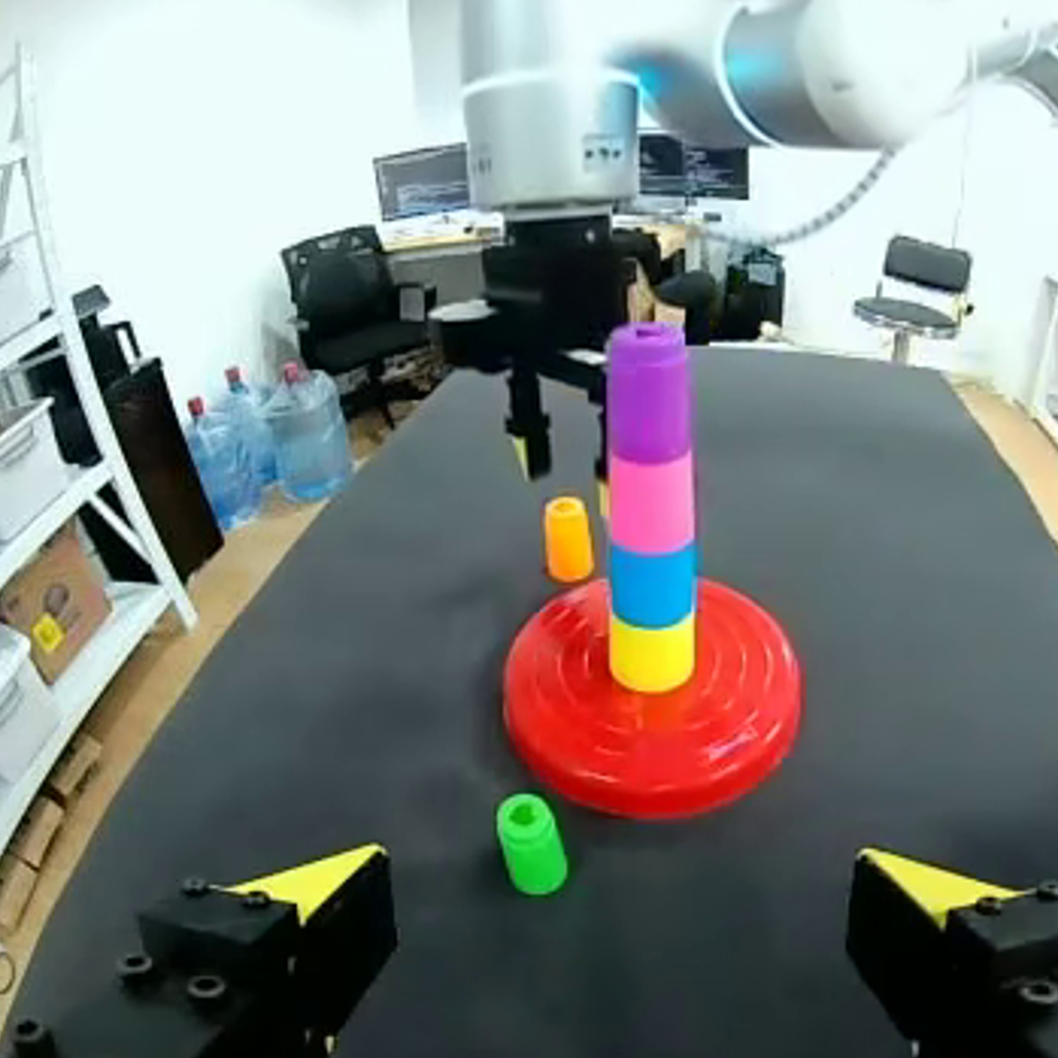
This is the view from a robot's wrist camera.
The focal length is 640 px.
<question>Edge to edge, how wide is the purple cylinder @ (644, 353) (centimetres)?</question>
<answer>About 3.3 centimetres</answer>
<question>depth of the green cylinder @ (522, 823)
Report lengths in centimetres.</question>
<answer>About 26.7 centimetres</answer>
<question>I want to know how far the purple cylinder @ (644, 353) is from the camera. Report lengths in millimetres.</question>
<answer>About 235 millimetres</answer>
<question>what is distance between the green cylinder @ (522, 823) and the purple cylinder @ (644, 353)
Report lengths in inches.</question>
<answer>About 7.9 inches</answer>
